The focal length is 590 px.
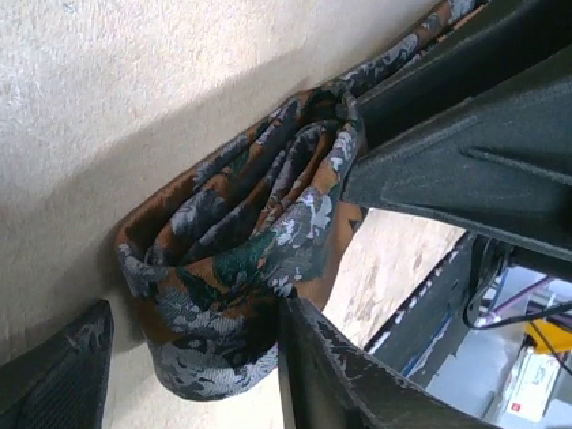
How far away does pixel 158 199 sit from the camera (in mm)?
148

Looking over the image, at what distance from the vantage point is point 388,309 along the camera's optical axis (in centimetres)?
35.4

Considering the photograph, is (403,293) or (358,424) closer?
(358,424)

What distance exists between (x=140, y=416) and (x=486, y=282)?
0.373m

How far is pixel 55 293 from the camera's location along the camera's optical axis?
0.432 feet

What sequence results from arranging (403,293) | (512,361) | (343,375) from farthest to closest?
(512,361)
(403,293)
(343,375)

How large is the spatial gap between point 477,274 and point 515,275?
5.15 inches

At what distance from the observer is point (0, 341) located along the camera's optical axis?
12.3cm

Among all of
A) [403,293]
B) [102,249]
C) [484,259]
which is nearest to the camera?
[102,249]

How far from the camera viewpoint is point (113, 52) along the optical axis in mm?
124

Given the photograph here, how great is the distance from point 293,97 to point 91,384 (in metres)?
0.113

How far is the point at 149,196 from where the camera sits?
0.485ft

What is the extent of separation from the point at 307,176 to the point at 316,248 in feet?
0.064

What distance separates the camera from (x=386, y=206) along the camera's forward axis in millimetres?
179

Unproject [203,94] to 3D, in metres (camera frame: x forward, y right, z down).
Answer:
(0.154, -0.022, -0.032)

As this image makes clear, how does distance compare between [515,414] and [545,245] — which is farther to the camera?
[515,414]

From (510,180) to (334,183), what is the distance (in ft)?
0.191

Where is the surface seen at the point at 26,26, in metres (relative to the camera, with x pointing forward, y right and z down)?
(0.105, -0.049, -0.035)

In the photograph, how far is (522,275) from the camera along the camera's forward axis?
1.934 feet

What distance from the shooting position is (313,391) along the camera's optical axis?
0.102 m

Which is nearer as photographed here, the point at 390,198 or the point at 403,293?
the point at 390,198

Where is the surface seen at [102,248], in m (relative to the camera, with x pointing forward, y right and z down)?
(0.140, -0.045, 0.008)

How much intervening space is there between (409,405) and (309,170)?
0.279 ft
